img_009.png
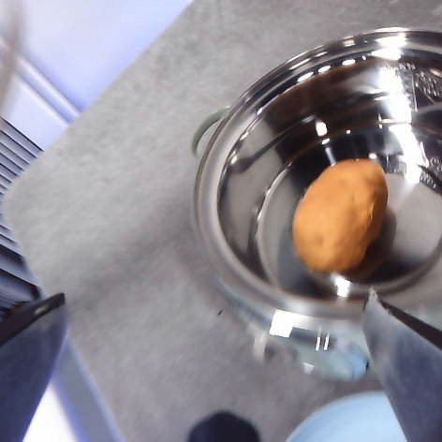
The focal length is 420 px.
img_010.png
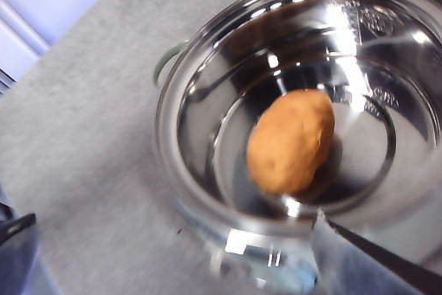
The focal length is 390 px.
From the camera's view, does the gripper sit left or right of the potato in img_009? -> Left
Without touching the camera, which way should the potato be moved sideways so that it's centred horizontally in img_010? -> Left
